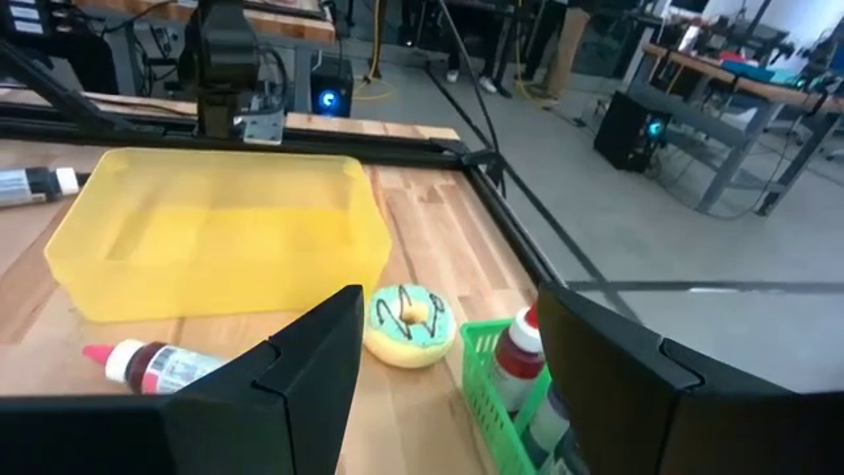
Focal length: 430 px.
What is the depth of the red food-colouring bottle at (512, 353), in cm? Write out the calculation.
True span ≈ 3.2 cm
Edges: (496, 345), (541, 369)
Span in pixels = √((541 − 496)² + (369 − 345)²) = 51 px
Depth = focal length × true span ÷ span in pixels = 430 × 3.2 ÷ 51 = 27.0 cm
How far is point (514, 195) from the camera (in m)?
2.609
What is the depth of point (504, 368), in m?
0.290
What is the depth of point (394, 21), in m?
4.405
